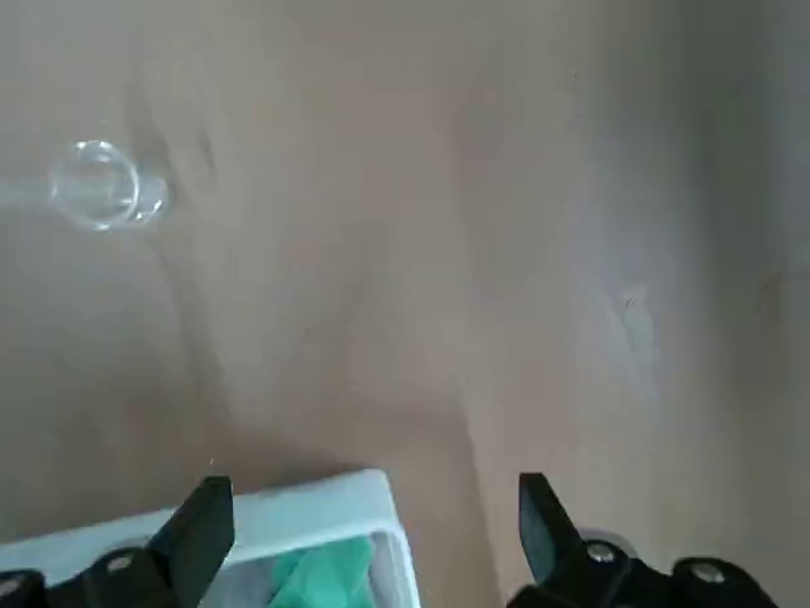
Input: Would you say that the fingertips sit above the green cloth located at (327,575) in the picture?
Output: yes
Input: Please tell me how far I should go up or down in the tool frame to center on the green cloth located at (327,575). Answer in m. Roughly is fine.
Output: 0.16 meters down
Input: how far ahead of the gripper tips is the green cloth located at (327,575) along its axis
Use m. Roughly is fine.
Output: 0.18 meters
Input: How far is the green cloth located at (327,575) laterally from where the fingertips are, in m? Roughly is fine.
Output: 0.05 meters to the left
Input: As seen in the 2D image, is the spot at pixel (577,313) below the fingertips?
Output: no
